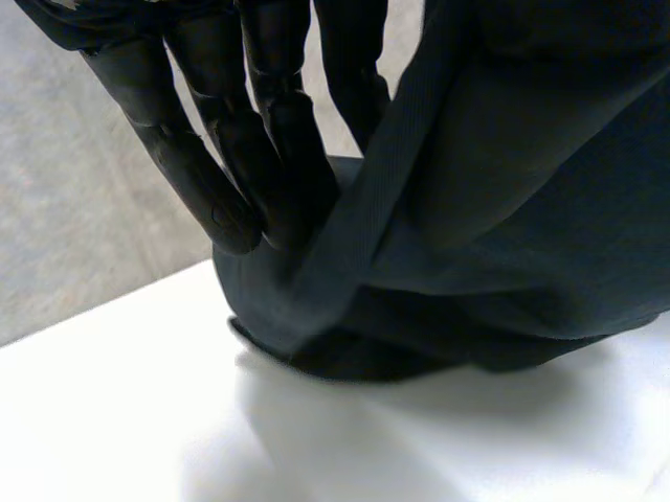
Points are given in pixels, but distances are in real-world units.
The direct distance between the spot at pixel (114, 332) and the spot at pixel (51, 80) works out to 301 mm.
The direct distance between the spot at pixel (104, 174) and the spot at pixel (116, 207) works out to 43 mm.
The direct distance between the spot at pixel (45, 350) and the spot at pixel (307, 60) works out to 519 mm.
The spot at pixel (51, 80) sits 468 mm from the camera.
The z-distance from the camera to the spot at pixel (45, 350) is 424 mm.
